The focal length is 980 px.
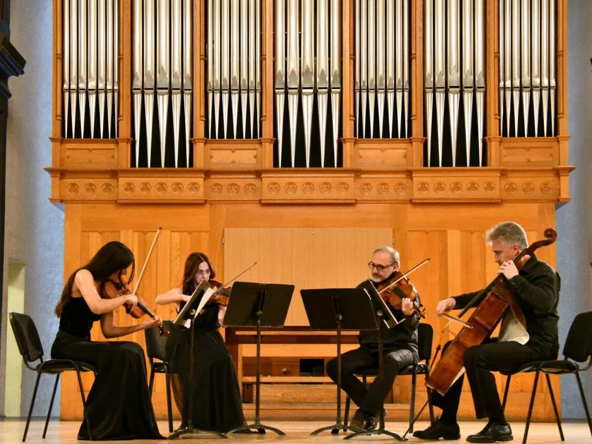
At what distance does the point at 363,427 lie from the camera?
6.34 metres

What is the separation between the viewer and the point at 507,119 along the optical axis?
31.1 ft

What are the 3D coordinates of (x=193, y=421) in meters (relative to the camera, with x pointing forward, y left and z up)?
(6.61, 0.69, -1.34)

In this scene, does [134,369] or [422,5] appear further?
[422,5]

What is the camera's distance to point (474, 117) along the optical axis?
954cm

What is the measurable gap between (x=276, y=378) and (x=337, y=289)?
8.93 feet

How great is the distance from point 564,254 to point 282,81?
157 inches

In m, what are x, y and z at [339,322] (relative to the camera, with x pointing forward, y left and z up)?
(6.27, -0.28, -0.64)

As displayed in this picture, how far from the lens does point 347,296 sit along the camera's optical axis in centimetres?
619

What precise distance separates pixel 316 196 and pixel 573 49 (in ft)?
12.7

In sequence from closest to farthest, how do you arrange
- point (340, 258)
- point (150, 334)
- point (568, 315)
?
point (150, 334)
point (340, 258)
point (568, 315)

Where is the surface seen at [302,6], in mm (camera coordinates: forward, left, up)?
(9579, -66, 2101)

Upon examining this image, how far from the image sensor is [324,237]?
9.34m

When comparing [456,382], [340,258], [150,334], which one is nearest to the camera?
[456,382]

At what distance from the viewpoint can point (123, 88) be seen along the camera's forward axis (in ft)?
31.2

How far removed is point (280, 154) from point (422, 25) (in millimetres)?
1877

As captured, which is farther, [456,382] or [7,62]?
[7,62]

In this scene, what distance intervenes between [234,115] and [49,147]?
3076mm

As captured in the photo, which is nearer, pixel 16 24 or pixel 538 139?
pixel 538 139

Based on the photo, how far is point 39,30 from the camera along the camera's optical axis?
11.6 m

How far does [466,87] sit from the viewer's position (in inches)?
374

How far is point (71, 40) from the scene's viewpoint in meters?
9.58

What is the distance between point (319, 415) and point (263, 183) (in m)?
2.26
